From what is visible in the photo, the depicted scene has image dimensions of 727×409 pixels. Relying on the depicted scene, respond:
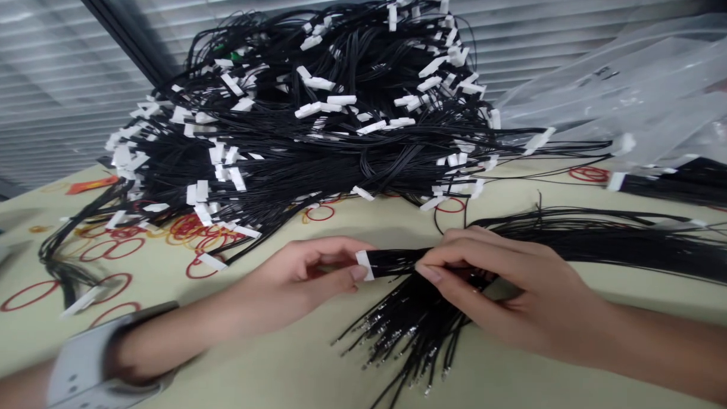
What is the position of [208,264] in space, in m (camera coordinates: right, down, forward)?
(-0.160, 0.081, 0.178)

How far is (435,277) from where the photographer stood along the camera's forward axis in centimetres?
12.6

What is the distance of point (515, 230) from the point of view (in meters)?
0.212

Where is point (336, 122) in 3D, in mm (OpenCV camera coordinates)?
(-33, -127, 211)

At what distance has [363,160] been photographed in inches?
9.27

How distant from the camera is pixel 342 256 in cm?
16.9

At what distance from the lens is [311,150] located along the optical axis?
0.764 ft

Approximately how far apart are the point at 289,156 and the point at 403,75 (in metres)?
0.193

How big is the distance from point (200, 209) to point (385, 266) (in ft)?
0.657

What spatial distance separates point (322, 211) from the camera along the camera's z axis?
24.6cm

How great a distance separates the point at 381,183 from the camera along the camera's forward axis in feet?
0.778

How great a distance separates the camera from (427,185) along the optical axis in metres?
0.242

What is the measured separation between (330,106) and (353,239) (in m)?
0.190

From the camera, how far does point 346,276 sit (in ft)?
0.441

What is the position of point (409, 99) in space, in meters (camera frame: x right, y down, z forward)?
(0.054, -0.167, 0.227)
